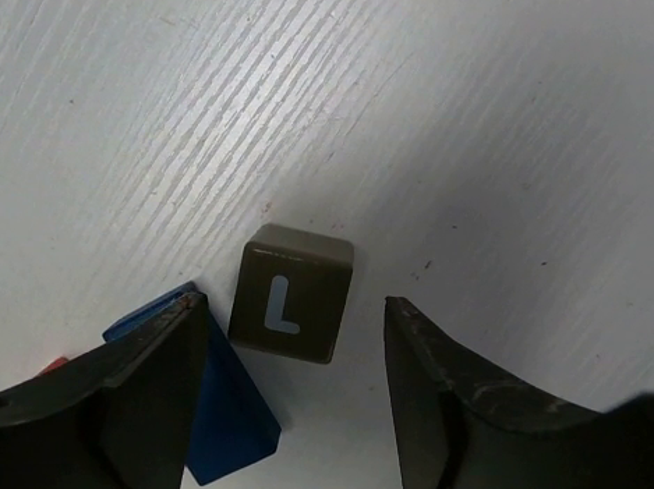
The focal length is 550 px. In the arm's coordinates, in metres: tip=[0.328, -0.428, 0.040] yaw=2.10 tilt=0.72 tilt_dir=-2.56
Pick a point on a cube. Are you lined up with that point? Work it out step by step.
Cube: pixel (293, 282)
Where the gripper would land if it went straight down: (293, 307)
Offset right in the image ≈ 0.000 m
Offset up in the image ≈ 0.008 m
Image right, in the arm's axes = (cos(yaw), sin(yaw)) = (cos(2.10), sin(2.10)) = (-0.505, 0.863)
Image up, in the arm's axes = (-sin(yaw), cos(yaw)) = (-0.863, -0.505)
Move = offset right * image right + offset up * image up = 0.000 * (-0.505, 0.863) + 0.008 * (-0.863, -0.505) = (-0.007, -0.004) m
Goal = tip + move = (0.328, -0.428) + (-0.007, -0.004) = (0.321, -0.432) m
Length of the move = sqrt((-0.007)^2 + (-0.004)^2) = 0.008 m
Lined up (within 0.02 m)? 0.008 < 0.02, so yes
